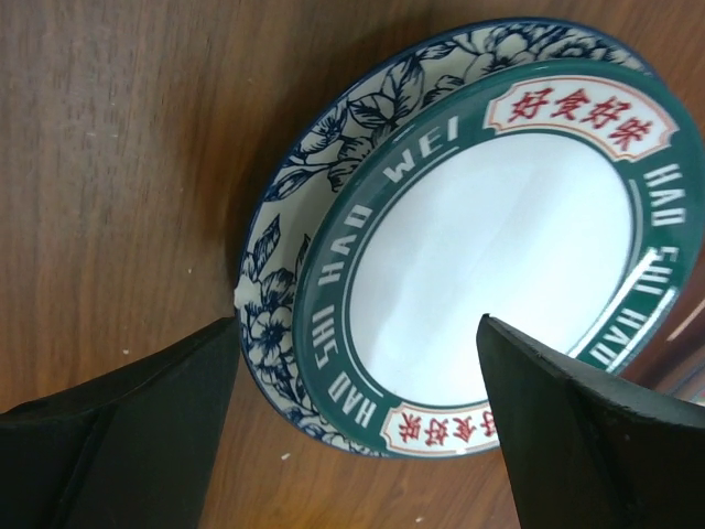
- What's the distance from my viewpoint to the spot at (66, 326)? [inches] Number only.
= 6.9
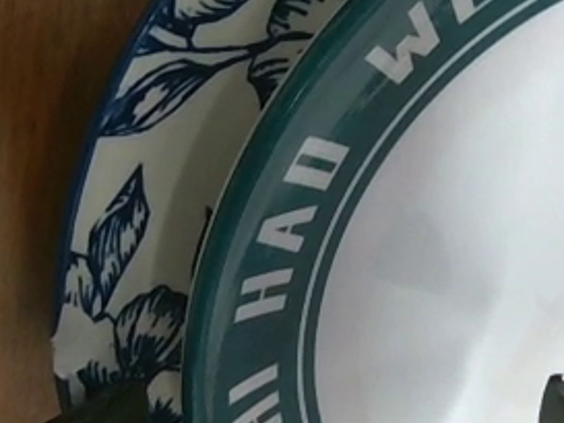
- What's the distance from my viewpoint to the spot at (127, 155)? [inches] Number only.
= 5.1
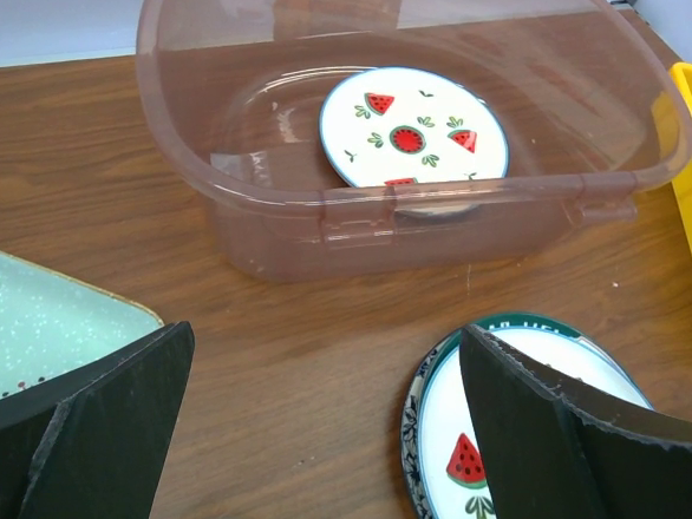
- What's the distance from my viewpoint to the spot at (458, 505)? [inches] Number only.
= 11.9
